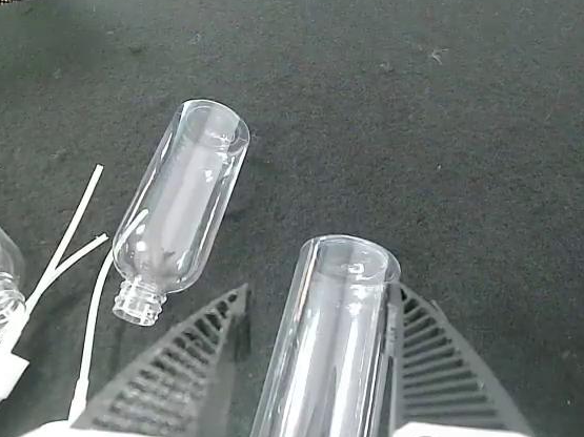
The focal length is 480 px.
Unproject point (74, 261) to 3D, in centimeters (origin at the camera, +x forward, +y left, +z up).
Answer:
(23.3, 10.6, -2.1)

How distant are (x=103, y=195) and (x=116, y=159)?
25mm

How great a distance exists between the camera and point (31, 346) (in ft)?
0.70

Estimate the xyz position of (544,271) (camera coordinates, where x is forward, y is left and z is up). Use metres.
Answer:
(0.197, -0.104, -0.022)

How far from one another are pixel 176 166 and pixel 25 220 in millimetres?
97

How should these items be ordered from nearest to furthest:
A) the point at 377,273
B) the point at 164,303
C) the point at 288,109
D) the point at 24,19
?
the point at 377,273 < the point at 164,303 < the point at 288,109 < the point at 24,19

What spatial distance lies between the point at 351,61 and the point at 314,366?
0.19 metres

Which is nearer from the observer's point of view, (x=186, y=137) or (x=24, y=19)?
(x=186, y=137)

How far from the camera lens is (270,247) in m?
0.22

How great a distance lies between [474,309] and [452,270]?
0.060ft

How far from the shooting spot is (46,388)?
201mm

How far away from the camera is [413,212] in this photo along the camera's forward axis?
0.723 feet

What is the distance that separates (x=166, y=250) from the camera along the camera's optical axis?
0.659 ft

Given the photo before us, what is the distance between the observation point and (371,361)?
0.16m

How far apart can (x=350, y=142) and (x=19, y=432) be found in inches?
7.74

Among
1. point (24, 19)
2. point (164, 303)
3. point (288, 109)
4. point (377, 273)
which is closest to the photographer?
point (377, 273)

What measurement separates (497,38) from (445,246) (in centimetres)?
14.1

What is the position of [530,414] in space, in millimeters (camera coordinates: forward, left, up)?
(171, -85, -70)

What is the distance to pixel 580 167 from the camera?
0.22 metres

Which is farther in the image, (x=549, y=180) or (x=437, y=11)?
(x=437, y=11)

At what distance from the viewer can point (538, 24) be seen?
274mm

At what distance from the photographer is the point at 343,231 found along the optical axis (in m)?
0.22
